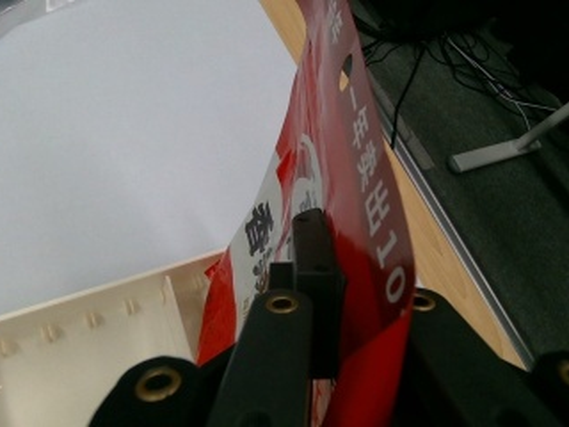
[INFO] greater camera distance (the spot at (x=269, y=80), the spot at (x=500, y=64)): The spot at (x=500, y=64)
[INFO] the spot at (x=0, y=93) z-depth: 0.33 m
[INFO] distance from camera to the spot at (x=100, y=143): 0.34 m
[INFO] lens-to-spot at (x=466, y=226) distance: 1.33 m
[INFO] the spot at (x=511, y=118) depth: 1.66 m
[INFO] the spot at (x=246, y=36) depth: 0.44 m
